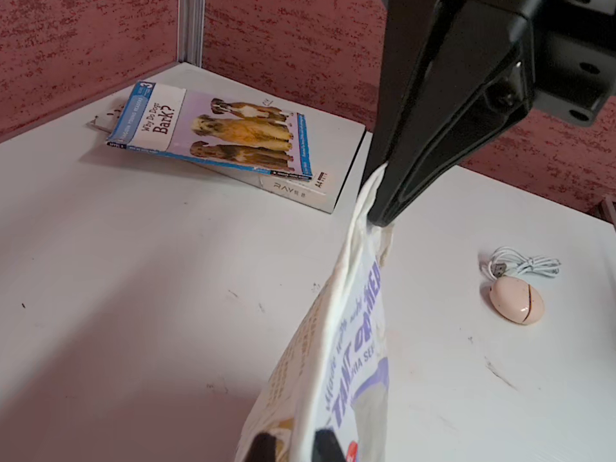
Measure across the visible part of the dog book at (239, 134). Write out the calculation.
Physical size ≈ 22.7 cm
Edge pixels: (122, 112), (308, 148)
Size in the image = √((308 - 122)² + (148 - 112)²) = 189 px
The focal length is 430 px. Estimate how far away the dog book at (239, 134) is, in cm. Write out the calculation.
Depth = focal length · physical size / size in the image = 430 · 22.7 / 189 = 51.6 cm
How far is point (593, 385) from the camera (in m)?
0.38
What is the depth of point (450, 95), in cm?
14.9
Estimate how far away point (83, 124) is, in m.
0.54
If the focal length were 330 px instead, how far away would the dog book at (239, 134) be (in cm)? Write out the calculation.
Depth = focal length · physical size / size in the image = 330 · 22.7 / 189 = 39.6 cm
